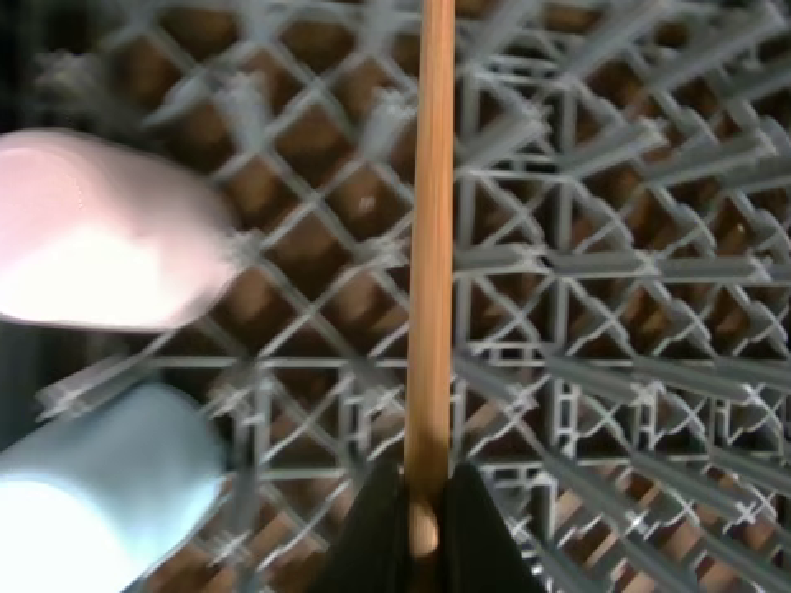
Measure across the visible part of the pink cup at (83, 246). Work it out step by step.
Physical size ≈ 6.0 cm
Opposite edges: (76, 327), (93, 138)
Apparent size = √((93 - 76)² + (327 - 138)²) = 190 px
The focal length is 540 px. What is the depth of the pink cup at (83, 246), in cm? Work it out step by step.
Distance = focal length × physical size / apparent size = 540 × 6.0 / 190 = 17.1 cm
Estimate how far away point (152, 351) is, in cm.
24.9
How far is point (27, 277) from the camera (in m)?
0.156
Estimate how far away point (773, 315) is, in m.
0.310
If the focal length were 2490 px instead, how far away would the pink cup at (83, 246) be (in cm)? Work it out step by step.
Distance = focal length × physical size / apparent size = 2490 × 6.0 / 190 = 78.6 cm
